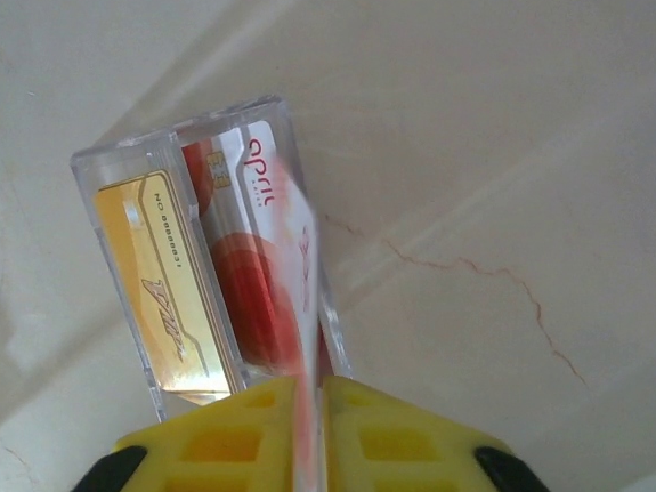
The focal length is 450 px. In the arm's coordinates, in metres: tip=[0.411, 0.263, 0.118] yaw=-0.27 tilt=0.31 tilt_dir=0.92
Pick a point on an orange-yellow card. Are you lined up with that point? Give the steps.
Orange-yellow card: pixel (164, 296)
Going straight down, the gripper lands at: (292, 318)
Gap right in the picture ≈ -0.043 m
Gap up in the picture ≈ 0.002 m
Picture right, in the arm's axes = (cos(yaw), sin(yaw)) = (cos(-0.27), sin(-0.27)) = (0.964, -0.267)
Picture up, in the arm's axes = (-sin(yaw), cos(yaw)) = (0.267, 0.964)
Move = gap right × picture right + gap up × picture up = -0.043 × (0.964, -0.267) + 0.002 × (0.267, 0.964) = (-0.041, 0.013) m
New position = tip + move = (0.411, 0.263) + (-0.041, 0.013) = (0.370, 0.276) m
Length of the move = √((-0.041)² + 0.013²) = 0.043 m
Lined up (within 0.02 m)? 0.043 ≥ 0.02, so no
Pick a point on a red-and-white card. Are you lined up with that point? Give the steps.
Red-and-white card: pixel (256, 250)
Going straight down, the gripper lands at: (292, 318)
Gap right in the picture ≈ -0.011 m
Gap up in the picture ≈ 0.021 m
Picture right, in the arm's axes = (cos(yaw), sin(yaw)) = (cos(-0.27), sin(-0.27)) = (0.964, -0.267)
Picture up, in the arm's axes = (-sin(yaw), cos(yaw)) = (0.267, 0.964)
Move = gap right × picture right + gap up × picture up = -0.011 × (0.964, -0.267) + 0.021 × (0.267, 0.964) = (-0.005, 0.023) m
New position = tip + move = (0.411, 0.263) + (-0.005, 0.023) = (0.406, 0.286) m
Length of the move = √((-0.005)² + 0.023²) = 0.024 m
Lined up (within 0.02 m)? 0.024 ≥ 0.02, so no
